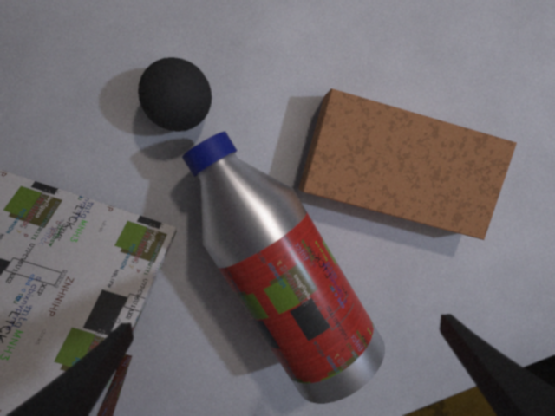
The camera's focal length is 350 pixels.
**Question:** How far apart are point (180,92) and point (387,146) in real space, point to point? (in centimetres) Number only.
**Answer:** 13

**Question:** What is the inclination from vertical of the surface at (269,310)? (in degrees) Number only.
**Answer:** 62

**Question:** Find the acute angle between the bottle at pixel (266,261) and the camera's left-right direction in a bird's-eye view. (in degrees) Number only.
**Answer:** 59

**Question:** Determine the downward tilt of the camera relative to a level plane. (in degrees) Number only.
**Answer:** 83

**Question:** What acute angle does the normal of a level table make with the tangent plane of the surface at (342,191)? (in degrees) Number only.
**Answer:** 90

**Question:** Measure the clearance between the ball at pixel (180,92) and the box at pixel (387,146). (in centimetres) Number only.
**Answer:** 7

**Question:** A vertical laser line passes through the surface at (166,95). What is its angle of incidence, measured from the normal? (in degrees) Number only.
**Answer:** 10

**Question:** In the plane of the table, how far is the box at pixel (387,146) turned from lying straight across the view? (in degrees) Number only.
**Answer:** 15

